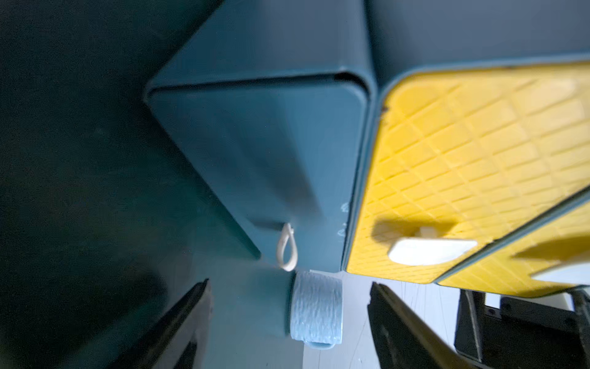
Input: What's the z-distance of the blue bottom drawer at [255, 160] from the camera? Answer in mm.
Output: Approx. 79 millimeters
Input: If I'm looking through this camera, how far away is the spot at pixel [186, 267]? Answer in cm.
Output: Approx. 9.7 centimeters
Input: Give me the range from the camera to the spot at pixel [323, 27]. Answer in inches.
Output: Approx. 2.4 inches
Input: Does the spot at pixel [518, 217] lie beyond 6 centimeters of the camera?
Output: Yes
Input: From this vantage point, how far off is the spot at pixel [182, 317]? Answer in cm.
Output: Approx. 7.2 centimeters
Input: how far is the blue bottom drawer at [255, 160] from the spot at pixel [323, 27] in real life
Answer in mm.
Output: Approx. 46 millimeters
